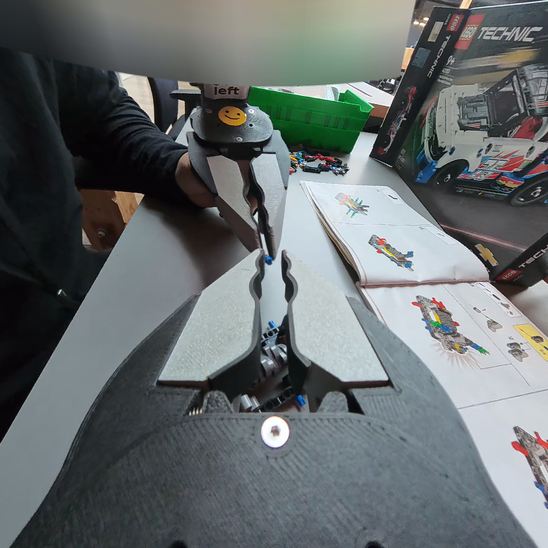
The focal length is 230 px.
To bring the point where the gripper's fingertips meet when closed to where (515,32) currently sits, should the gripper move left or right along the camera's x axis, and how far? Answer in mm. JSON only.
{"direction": "right", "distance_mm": 327}

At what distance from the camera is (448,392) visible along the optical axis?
19.5cm

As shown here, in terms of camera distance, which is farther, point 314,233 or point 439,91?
point 439,91

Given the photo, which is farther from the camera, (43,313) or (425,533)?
(43,313)

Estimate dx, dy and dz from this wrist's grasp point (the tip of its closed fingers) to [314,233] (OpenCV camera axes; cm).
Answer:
(5.9, -4.5, 18.0)

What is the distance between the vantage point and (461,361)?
0.217 m

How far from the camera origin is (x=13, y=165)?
17.6 centimetres

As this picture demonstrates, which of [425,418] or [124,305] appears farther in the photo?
[124,305]

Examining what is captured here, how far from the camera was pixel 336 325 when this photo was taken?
0.082 m

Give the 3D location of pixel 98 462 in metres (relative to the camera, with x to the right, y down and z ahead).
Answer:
(-0.037, 0.040, 0.048)

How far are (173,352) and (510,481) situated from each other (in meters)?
0.243

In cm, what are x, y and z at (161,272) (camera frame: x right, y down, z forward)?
(-12.0, -0.2, 24.4)

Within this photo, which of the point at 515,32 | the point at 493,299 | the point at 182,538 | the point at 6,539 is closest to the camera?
the point at 182,538

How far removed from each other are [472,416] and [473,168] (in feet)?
1.167

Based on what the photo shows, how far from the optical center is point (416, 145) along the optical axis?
0.488 m

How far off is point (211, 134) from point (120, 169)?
203 millimetres

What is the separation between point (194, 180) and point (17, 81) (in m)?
0.143

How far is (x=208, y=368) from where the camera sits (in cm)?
6.7

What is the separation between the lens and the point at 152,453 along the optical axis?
0.046 m

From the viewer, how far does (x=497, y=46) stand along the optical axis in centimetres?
33.3

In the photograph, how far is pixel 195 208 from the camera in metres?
0.336

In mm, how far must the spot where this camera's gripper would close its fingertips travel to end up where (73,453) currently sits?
124

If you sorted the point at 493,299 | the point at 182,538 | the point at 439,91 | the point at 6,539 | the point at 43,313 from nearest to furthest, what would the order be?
the point at 182,538
the point at 6,539
the point at 43,313
the point at 493,299
the point at 439,91

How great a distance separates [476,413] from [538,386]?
0.265ft

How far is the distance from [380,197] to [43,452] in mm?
521

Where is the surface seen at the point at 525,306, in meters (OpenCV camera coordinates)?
(0.316, 0.041, 0.289)

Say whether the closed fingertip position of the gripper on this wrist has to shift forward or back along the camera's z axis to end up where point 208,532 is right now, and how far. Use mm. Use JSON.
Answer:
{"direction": "back", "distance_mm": 115}
